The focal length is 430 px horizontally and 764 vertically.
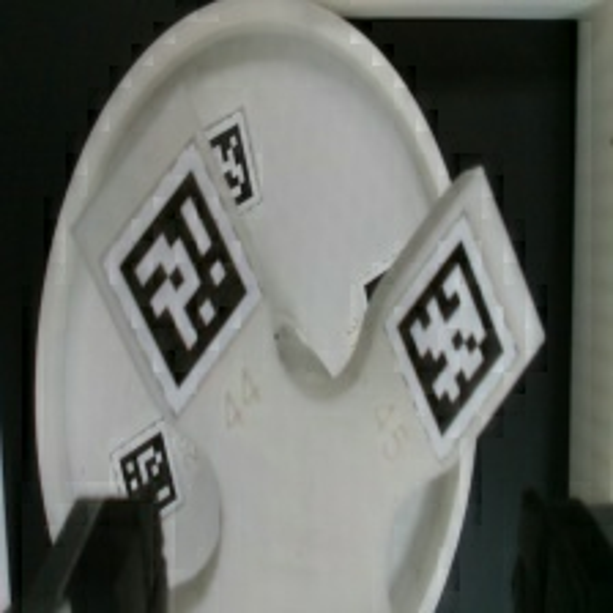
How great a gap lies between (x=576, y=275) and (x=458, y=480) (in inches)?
3.67

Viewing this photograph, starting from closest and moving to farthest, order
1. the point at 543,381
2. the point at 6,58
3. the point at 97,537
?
the point at 97,537
the point at 6,58
the point at 543,381

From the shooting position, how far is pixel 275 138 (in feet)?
0.680

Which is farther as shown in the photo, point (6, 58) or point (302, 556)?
point (6, 58)

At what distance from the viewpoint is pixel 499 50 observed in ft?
0.738

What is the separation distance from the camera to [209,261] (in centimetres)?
9.7

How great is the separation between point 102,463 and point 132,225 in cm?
13.2

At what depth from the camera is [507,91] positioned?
0.745 ft

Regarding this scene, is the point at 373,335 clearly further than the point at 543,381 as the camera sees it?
No

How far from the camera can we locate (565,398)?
0.242 metres

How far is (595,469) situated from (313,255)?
16.5 centimetres

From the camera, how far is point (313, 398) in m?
0.102

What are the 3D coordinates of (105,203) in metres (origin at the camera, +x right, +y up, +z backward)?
(-0.044, 0.012, -0.093)

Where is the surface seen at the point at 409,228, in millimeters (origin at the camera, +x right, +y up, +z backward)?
(50, 21, -220)

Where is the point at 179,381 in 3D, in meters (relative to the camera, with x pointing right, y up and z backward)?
(-0.030, -0.010, -0.097)

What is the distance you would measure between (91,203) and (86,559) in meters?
0.045

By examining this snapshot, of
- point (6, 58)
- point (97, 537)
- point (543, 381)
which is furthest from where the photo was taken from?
point (543, 381)

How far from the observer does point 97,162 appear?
0.618 feet

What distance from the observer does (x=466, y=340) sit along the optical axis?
0.106 meters

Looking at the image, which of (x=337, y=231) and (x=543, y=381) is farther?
(x=543, y=381)

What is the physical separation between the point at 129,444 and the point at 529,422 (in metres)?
0.208

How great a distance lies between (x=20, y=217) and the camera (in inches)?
7.65

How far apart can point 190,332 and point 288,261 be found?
0.383ft
